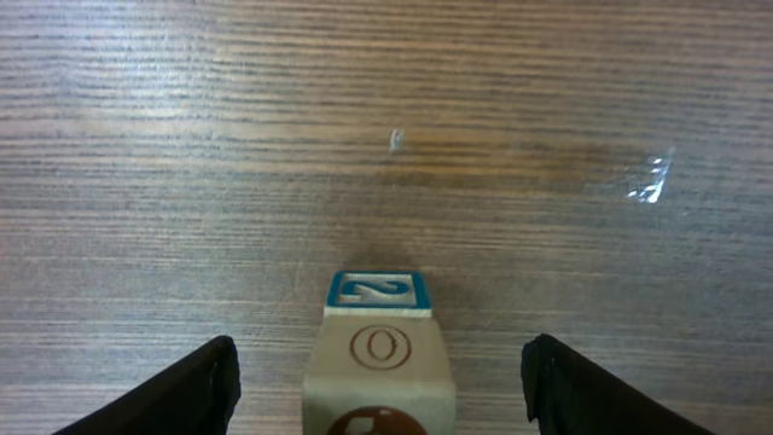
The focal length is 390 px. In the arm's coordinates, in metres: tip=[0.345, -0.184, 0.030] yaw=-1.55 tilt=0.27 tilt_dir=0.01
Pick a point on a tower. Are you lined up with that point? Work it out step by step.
Tower: pixel (379, 375)
Going straight down, the gripper lands at: (383, 357)
Gap right in the picture: about -0.001 m
Gap up in the picture: about 0.006 m, after correcting for the viewing angle (in raw pixels, the point is below the landing spot)
Picture right, in the arm's axes = (cos(yaw), sin(yaw)) = (cos(-1.55), sin(-1.55)) = (0.021, -1.000)
Picture up, in the arm's axes = (-sin(yaw), cos(yaw)) = (1.000, 0.021)
Move = gap right * picture right + gap up * picture up = -0.001 * (0.021, -1.000) + 0.006 * (1.000, 0.021) = (0.006, 0.001) m
Target = tip + move = (0.345, -0.184) + (0.006, 0.001) = (0.351, -0.183) m
Length of the move = sqrt(0.006^2 + 0.001^2) = 0.006 m
Lined up (within 0.02 m)? 0.006 < 0.02, so yes
